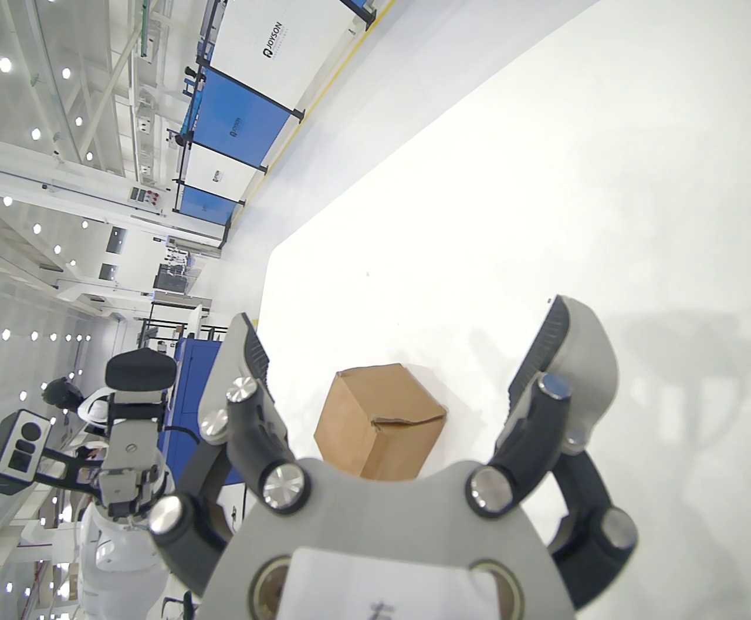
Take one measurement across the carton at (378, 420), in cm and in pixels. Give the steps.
True size ≈ 10.7 cm
Edges: (325, 399), (434, 443)
Apparent size = √((434 - 325)² + (443 - 399)²) = 118 px
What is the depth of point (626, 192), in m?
0.189
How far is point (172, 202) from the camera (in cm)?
522.1
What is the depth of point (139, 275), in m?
5.350
